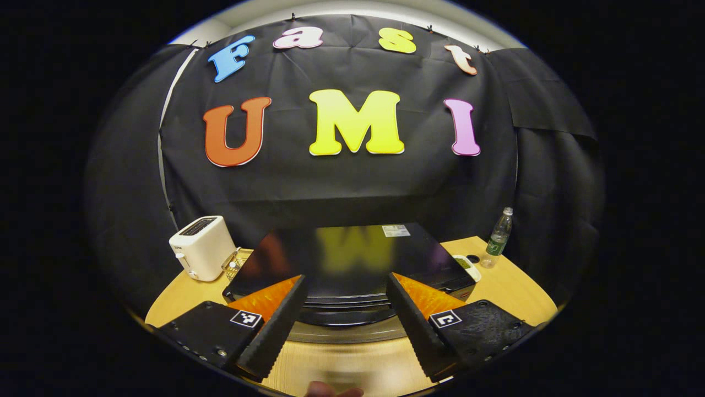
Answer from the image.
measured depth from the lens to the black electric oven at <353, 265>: 21.1 centimeters
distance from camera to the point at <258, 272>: 18.6 centimeters
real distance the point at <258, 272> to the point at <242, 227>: 46.6 centimeters
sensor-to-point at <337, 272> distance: 19.6 centimeters
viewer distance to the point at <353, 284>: 17.6 centimeters
